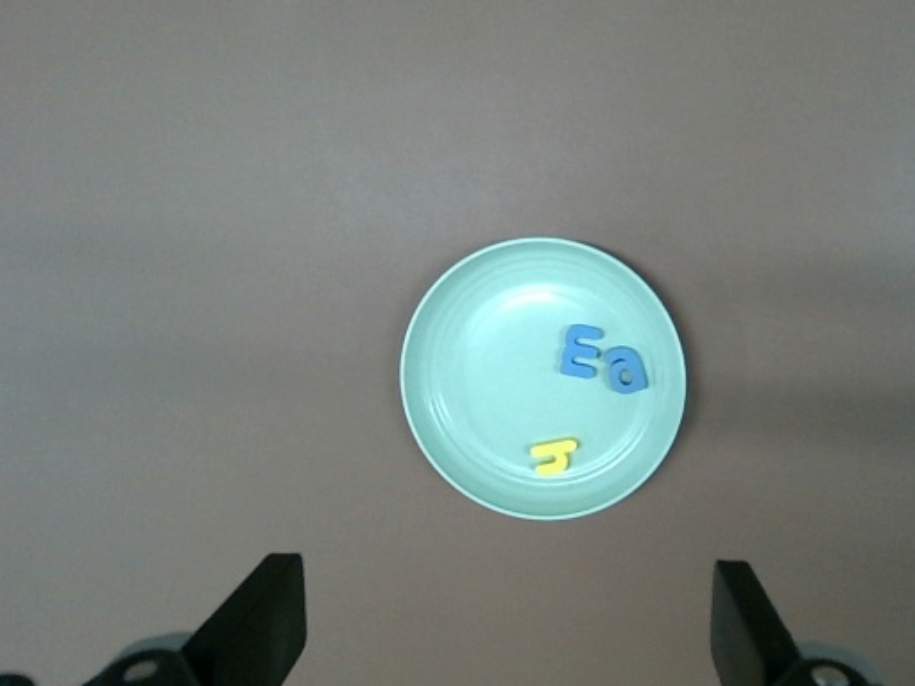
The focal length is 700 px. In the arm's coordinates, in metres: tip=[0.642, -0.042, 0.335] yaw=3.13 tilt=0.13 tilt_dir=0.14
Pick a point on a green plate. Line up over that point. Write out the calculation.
Green plate: pixel (486, 391)
Where the gripper would land: (599, 368)
Gap right in the image ~ -0.083 m
Gap up in the image ~ -0.017 m
Image right, in the arm's axes = (cos(yaw), sin(yaw)) = (cos(3.13), sin(3.13)) = (-1.000, 0.012)
Image up, in the arm's axes = (-sin(yaw), cos(yaw)) = (-0.012, -1.000)
Move = gap right * image right + gap up * image up = -0.083 * (-1.000, 0.012) + (-0.017) * (-0.012, -1.000) = (0.083, 0.016) m
Target = tip + move = (0.642, -0.042) + (0.083, 0.016) = (0.725, -0.026) m
Length of the move = sqrt(0.083**2 + 0.016**2) = 0.085 m
Already lined up (within 0.02 m)? 0.085 >= 0.02, so no
